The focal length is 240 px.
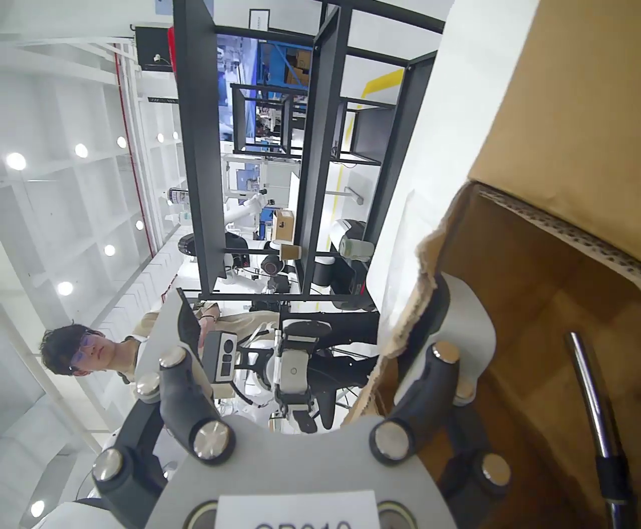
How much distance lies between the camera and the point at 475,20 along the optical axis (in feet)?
1.01

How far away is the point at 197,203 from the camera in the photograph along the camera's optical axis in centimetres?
61.4

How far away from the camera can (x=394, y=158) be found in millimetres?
903

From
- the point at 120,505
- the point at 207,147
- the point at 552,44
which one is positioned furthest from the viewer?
the point at 207,147

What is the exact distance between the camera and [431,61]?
69.4cm

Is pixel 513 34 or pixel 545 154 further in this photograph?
pixel 513 34

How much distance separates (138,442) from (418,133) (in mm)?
555

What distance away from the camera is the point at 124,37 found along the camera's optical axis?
254.9 centimetres

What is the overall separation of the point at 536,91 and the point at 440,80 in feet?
1.27

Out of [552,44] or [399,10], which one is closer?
[552,44]

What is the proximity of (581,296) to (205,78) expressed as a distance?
85.0cm

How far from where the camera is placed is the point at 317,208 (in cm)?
68.5

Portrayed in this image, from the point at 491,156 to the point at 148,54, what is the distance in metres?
4.03

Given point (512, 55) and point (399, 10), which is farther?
point (399, 10)

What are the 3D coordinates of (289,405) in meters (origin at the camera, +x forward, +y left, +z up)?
(0.318, 0.033, -0.182)

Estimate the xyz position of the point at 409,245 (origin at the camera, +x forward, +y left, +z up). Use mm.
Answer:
(491, -190, 38)

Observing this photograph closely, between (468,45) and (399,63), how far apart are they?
1.965 feet

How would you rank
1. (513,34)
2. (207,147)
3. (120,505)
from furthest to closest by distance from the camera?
(207,147) → (513,34) → (120,505)

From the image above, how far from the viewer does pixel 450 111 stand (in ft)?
1.22

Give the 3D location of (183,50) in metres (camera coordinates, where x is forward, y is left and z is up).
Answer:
(0.471, 0.275, 0.449)

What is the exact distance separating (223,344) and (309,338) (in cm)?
11.5

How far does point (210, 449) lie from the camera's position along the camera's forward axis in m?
0.06

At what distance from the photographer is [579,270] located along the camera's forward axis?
0.658ft
